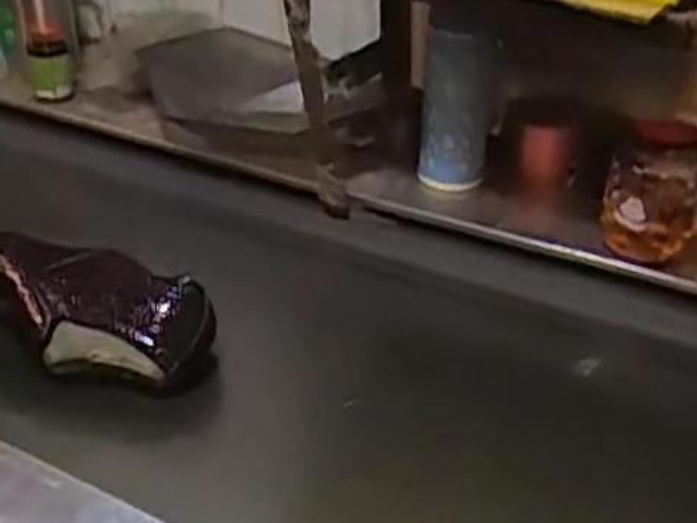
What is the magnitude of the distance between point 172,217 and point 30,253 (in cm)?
24.7

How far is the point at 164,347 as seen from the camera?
2.506 ft

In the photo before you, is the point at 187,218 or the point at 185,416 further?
the point at 187,218

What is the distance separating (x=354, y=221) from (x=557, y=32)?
305mm

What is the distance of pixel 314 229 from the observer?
3.524ft

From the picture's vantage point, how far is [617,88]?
1023 millimetres

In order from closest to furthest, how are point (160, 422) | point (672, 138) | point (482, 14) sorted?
point (160, 422)
point (672, 138)
point (482, 14)

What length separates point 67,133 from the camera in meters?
1.13

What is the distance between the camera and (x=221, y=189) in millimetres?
1054

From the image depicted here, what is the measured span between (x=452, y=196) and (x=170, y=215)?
316mm

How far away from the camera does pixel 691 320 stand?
93.9cm

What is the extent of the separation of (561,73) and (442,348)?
14.13 inches

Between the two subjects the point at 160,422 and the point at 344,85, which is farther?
the point at 344,85

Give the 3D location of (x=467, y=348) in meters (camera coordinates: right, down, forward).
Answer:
(0.115, 0.084, 0.912)

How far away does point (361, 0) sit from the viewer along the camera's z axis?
110.3 cm

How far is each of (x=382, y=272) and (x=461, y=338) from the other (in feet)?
0.34

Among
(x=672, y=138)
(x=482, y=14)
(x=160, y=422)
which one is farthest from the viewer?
(x=482, y=14)

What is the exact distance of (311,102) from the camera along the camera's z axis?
108.3cm

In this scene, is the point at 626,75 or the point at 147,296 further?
the point at 626,75

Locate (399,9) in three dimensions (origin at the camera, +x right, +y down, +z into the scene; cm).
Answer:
(5.8, -28.8, 108.6)

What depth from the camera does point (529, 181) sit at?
1103 millimetres

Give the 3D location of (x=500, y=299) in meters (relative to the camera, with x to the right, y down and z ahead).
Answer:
(0.152, 0.038, 0.950)

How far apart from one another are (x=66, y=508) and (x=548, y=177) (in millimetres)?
708
